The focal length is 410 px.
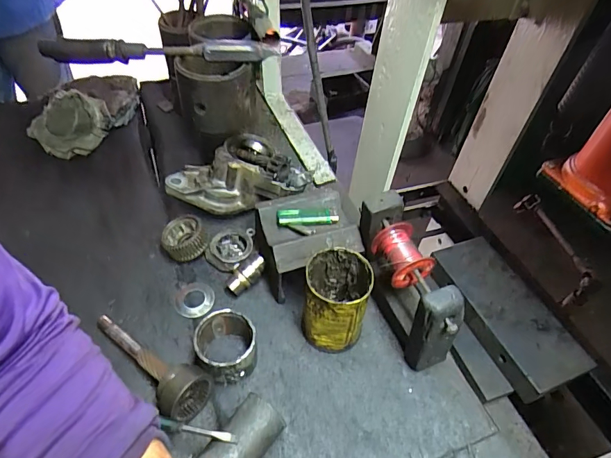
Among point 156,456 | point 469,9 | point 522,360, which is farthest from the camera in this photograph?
point 469,9

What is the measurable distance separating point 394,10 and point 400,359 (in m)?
0.545

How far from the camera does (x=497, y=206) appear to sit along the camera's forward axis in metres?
1.852

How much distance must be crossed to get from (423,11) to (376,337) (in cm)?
46.8

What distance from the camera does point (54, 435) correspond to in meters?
0.273

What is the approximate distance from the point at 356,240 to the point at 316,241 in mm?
52

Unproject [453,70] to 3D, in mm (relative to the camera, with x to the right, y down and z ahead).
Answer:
(684, -733, 1898)

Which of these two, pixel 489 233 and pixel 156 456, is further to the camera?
pixel 489 233

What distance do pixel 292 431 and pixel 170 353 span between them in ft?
0.565

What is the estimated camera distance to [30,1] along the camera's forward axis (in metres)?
1.087

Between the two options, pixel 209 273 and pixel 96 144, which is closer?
pixel 209 273

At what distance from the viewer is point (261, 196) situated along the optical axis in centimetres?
60.4

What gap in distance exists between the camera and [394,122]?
73.7 cm

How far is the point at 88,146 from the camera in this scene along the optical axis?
75.3 centimetres

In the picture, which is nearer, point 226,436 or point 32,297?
point 32,297

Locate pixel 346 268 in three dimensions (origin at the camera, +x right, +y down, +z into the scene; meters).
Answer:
(0.049, 0.048, 0.492)

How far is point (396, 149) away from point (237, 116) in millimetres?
346

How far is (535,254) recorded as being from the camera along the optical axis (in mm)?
1950

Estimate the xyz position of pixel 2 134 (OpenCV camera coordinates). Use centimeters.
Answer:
(-57.3, -17.9, 77.7)

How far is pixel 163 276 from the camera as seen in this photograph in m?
0.569

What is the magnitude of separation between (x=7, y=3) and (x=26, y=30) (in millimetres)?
79

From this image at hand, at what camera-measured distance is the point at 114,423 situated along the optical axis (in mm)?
279

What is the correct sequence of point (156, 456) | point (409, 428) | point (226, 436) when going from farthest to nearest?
point (409, 428) > point (226, 436) > point (156, 456)
